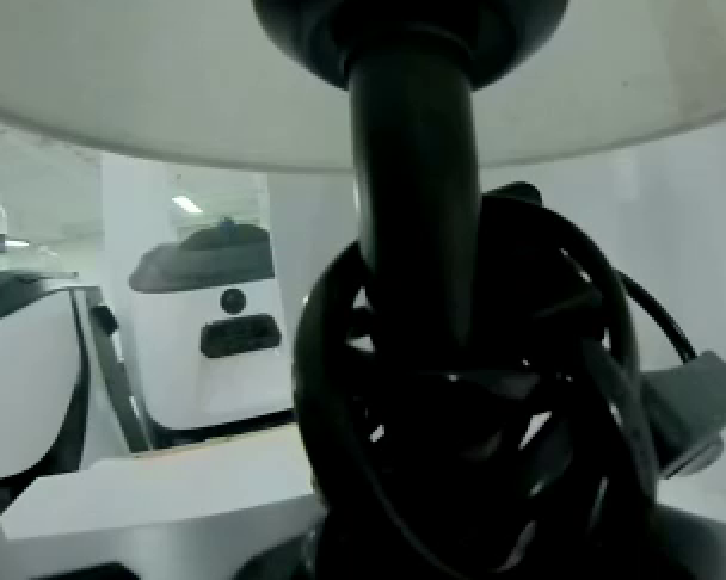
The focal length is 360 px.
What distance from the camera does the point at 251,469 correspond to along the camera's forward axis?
368 millimetres

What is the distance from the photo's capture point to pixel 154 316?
2.547ft

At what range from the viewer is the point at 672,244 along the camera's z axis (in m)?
0.18

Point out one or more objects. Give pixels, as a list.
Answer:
- black stem (419, 194)
- black cord (526, 383)

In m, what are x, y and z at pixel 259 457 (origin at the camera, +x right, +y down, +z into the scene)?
(-0.119, 0.179, 0.389)

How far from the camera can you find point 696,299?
0.17 metres

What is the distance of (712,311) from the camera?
15.4cm

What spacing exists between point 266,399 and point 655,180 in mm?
804

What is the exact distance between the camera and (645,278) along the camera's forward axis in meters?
0.20

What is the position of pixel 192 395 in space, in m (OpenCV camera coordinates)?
(-0.370, 0.219, 0.773)

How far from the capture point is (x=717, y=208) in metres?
0.14

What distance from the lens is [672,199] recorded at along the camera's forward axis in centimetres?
17.4
